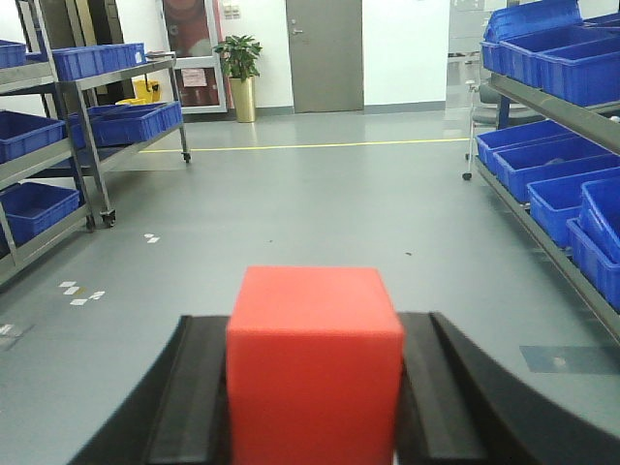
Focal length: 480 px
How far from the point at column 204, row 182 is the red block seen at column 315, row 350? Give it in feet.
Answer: 11.8
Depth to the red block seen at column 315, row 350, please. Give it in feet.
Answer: 0.3
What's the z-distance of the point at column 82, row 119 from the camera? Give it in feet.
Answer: 8.9
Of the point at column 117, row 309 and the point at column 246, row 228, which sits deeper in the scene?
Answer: point at column 246, row 228
